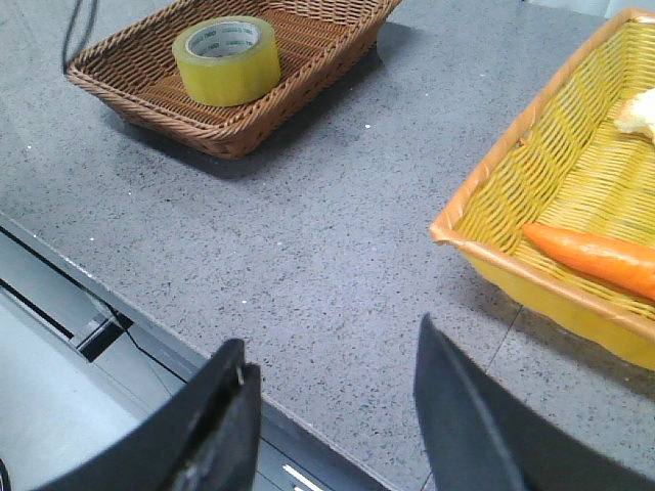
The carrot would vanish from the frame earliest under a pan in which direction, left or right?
Left

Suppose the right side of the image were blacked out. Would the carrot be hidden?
Yes

